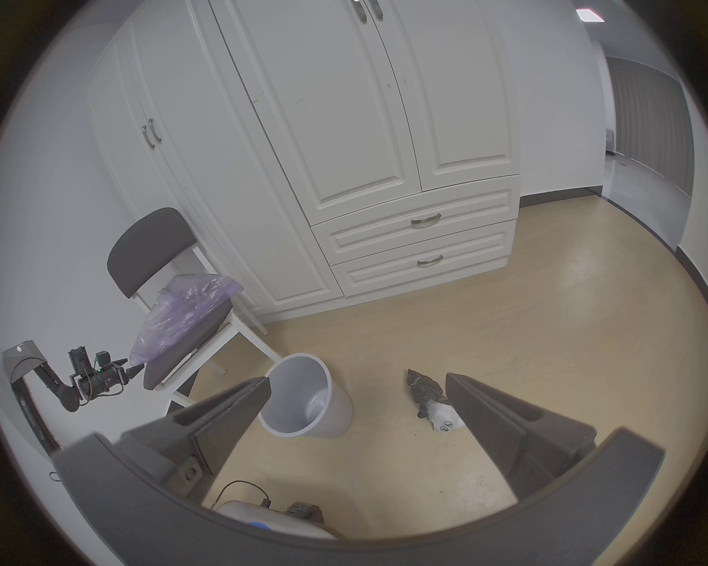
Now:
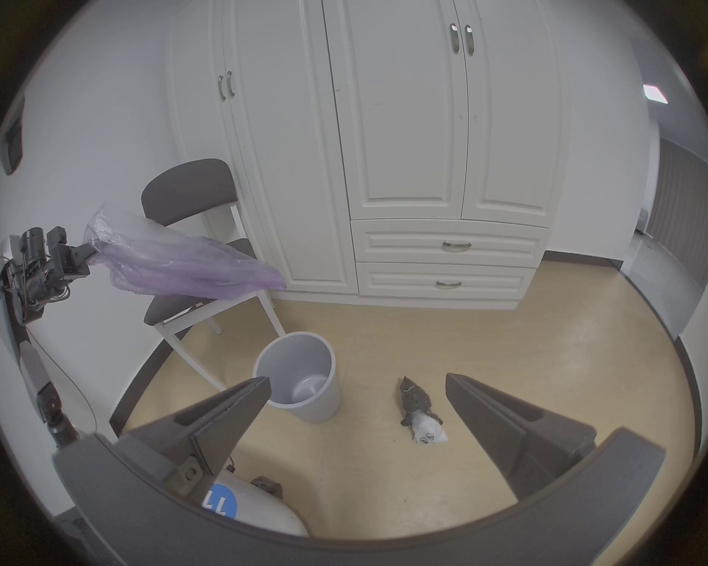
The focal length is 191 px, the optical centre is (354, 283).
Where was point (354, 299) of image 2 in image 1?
[342, 302]
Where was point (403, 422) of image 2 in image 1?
[419, 415]
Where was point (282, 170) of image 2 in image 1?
[228, 198]
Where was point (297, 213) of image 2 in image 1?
[257, 235]
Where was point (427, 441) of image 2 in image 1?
[447, 428]
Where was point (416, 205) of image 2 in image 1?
[371, 192]
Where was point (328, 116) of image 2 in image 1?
[255, 131]
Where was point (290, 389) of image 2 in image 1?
[302, 411]
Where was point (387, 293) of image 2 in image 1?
[372, 287]
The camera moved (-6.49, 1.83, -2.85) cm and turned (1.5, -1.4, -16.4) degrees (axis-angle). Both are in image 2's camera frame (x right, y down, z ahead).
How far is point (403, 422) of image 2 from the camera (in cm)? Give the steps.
Same point in image 1: (419, 415)
Lens distortion: too large to triangulate
Estimated depth: about 49.7 cm
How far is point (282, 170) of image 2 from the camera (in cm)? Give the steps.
Same point in image 1: (228, 198)
Lens distortion: too large to triangulate
Estimated depth: about 60.8 cm
